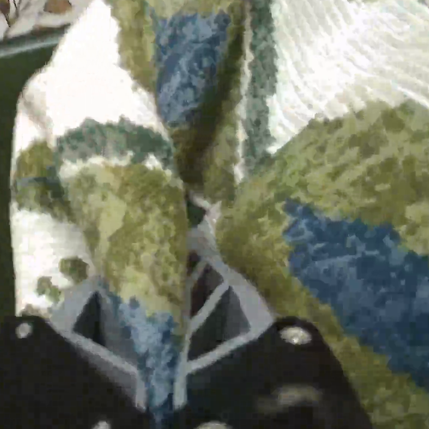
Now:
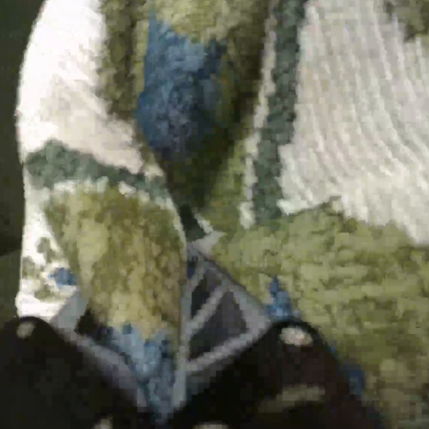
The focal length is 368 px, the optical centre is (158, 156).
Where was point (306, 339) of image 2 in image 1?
on the gripper
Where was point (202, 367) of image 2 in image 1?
on the gripper
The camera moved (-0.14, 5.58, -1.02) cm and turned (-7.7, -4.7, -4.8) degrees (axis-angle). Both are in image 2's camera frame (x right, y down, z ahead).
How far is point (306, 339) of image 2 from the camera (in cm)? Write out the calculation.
Match in image 1: it moves with the camera, so can't triangulate
Depth by eye ≈ 7.4 cm
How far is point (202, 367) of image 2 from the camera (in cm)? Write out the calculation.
Match in image 1: it moves with the camera, so can't triangulate
Depth by eye ≈ 7.1 cm
